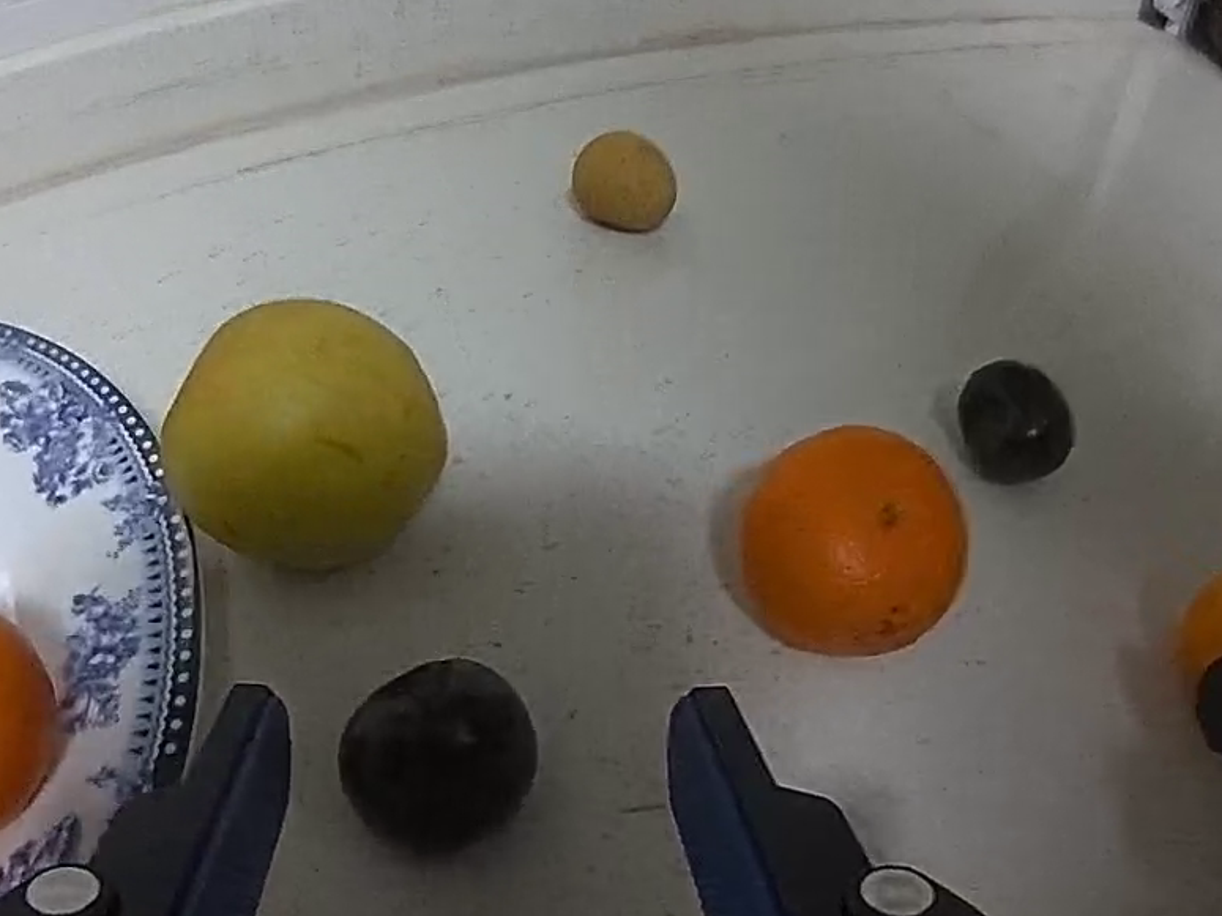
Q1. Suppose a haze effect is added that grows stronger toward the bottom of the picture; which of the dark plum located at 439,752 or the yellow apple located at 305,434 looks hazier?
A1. the dark plum

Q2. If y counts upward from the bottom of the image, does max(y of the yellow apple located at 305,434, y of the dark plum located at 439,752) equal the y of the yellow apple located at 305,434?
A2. yes

